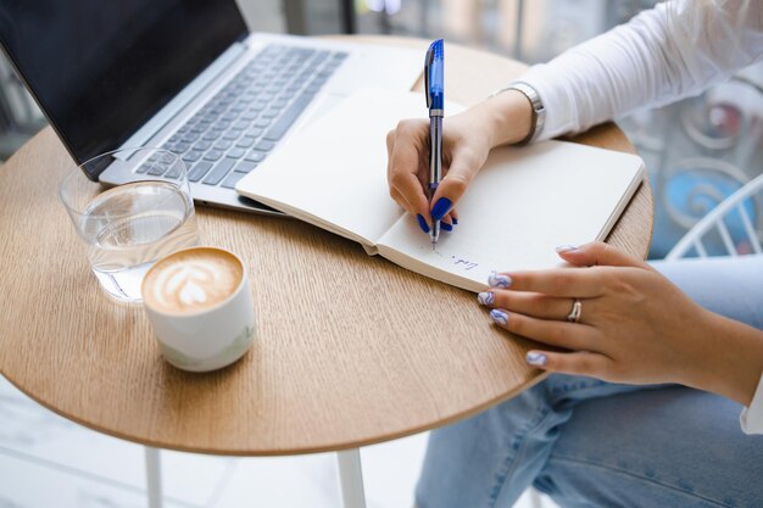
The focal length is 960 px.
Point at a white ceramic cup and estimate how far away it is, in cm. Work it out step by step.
Position in the image: (205, 325)
Opposite edges: (156, 336), (254, 314)
Apparent size = √((254 − 156)² + (336 − 314)²) = 100 px
True size ≈ 5.6 cm
Depth = focal length × true size ÷ apparent size = 960 × 5.6 ÷ 100 = 53.8 cm
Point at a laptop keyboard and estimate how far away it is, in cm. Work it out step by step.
Position in the image: (249, 113)
Opposite edges: (171, 177), (324, 50)
Apparent size = √((324 − 171)² + (177 − 50)²) = 199 px
True size ≈ 15.7 cm
Depth = focal length × true size ÷ apparent size = 960 × 15.7 ÷ 199 = 75.7 cm
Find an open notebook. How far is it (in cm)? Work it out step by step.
Position in the image: (489, 210)
Opposite edges: (240, 180), (617, 213)
Apparent size = √((617 − 240)² + (213 − 180)²) = 378 px
True size ≈ 25.5 cm
Depth = focal length × true size ÷ apparent size = 960 × 25.5 ÷ 378 = 64.8 cm
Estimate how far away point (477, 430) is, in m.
0.715
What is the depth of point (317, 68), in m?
0.822
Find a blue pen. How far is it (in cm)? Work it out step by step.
Position in the image: (434, 122)
Opposite edges: (432, 249), (434, 42)
Apparent size = √((434 − 432)² + (249 − 42)²) = 207 px
True size ≈ 13.2 cm
Depth = focal length × true size ÷ apparent size = 960 × 13.2 ÷ 207 = 61.2 cm
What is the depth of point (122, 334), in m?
0.581
